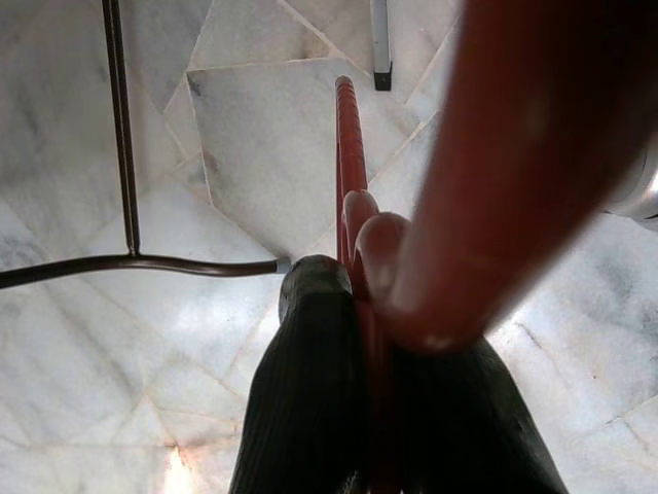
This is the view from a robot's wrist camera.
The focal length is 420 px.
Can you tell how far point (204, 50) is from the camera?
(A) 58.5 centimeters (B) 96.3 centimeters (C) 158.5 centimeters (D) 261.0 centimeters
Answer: A
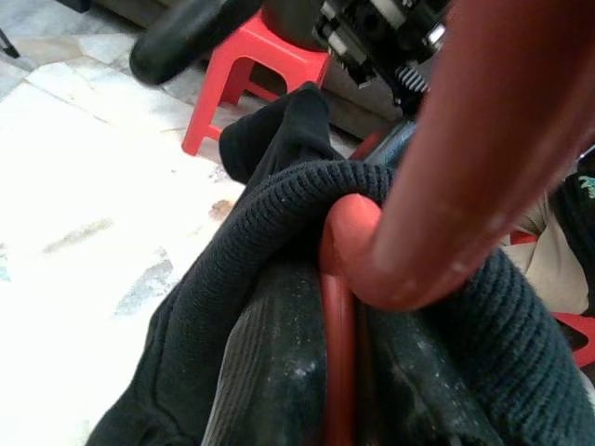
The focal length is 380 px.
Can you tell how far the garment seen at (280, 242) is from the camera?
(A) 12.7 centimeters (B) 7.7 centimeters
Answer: B
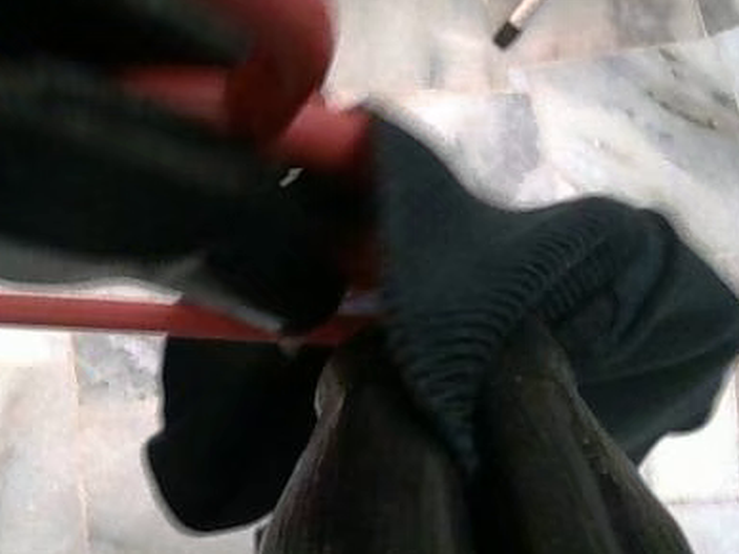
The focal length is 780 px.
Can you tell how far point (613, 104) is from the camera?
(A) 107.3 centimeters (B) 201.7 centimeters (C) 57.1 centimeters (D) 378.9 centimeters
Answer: A
